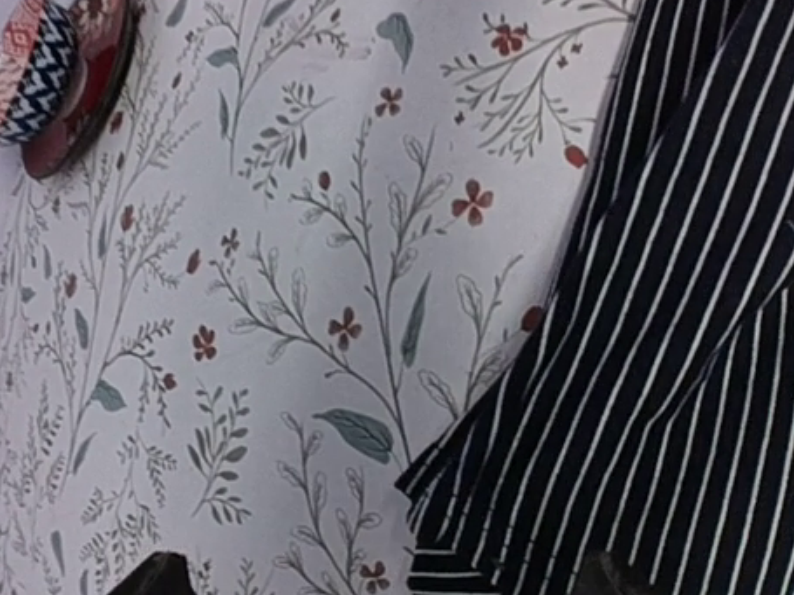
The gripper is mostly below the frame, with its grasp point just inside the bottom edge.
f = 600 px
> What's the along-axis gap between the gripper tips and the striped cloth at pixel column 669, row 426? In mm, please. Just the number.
45
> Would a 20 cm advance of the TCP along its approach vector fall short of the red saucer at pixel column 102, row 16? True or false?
True
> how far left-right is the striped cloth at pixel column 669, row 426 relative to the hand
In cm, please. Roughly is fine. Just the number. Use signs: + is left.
-7
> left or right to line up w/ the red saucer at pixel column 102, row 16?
left
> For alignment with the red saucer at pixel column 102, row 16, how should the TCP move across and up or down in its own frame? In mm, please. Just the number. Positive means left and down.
(206, -105)
